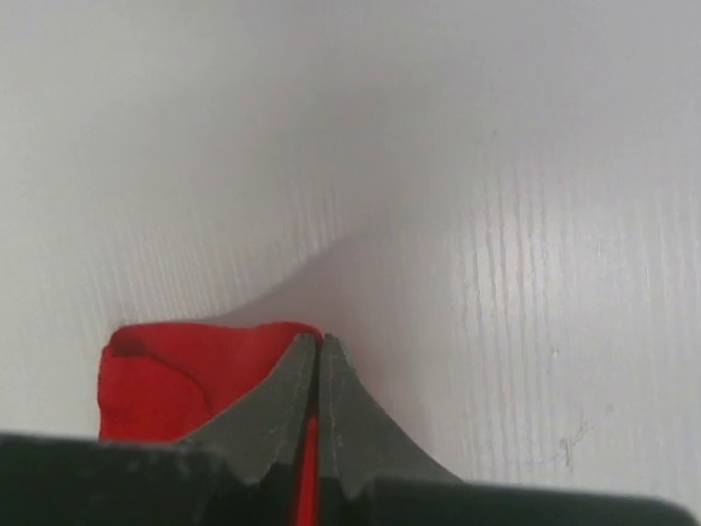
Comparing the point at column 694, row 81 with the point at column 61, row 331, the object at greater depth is the point at column 61, row 331.
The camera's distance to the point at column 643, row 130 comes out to 16.7 centimeters.
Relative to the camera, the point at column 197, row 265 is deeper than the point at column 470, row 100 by 2.8 centimeters.
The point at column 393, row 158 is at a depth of 18.1 centimeters.
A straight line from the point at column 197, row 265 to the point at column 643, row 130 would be 15.2 centimeters long.
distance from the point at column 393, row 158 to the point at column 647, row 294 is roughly 9.1 centimeters
